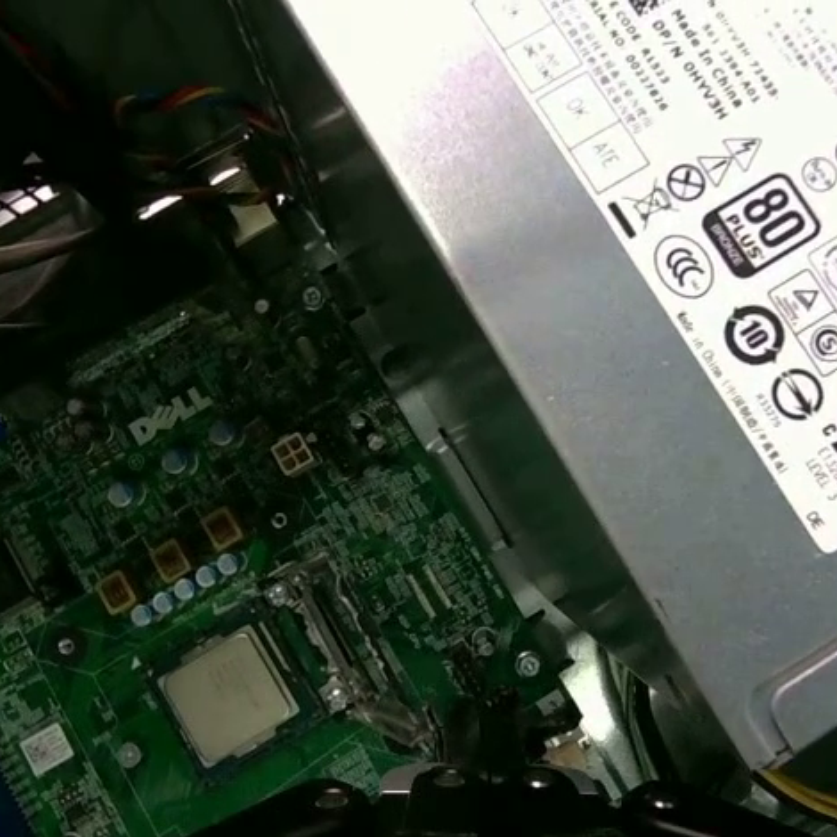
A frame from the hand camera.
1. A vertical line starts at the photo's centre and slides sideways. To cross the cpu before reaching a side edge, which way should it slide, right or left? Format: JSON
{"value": "left"}
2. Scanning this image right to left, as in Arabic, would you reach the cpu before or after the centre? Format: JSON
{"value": "after"}
